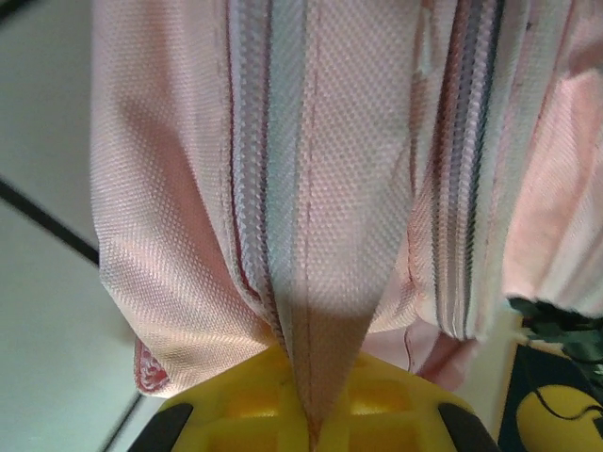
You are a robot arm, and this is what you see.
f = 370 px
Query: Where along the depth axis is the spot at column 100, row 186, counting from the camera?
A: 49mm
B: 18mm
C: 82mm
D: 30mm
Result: C
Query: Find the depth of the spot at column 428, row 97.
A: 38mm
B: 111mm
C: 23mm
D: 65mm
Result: D
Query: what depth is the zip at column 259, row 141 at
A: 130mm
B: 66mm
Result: B
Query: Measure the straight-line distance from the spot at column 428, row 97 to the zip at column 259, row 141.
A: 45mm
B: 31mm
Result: B
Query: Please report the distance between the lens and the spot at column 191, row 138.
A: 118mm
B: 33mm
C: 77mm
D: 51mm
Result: C
